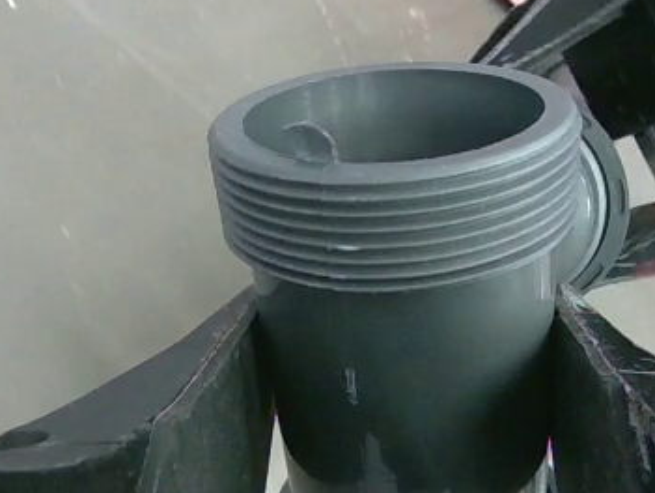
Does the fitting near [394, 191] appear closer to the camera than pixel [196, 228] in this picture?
yes

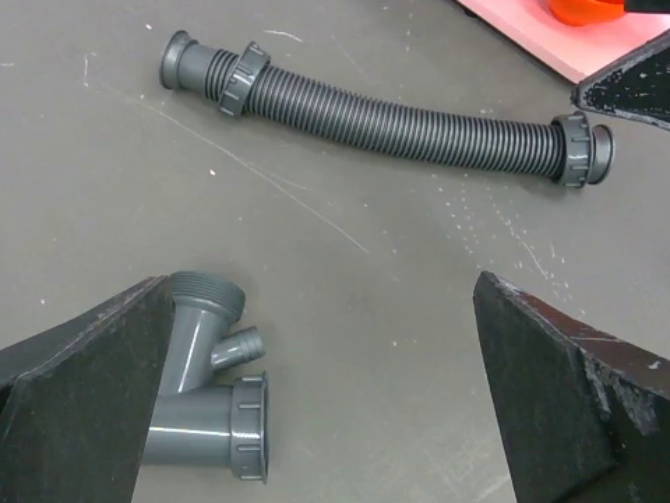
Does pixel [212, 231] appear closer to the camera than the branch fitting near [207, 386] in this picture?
no

